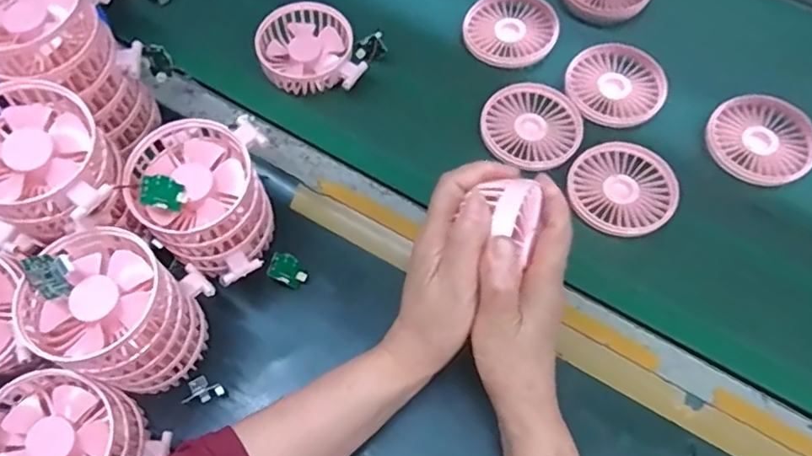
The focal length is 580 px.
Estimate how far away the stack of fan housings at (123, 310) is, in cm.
40.5
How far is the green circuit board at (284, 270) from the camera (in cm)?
47.7
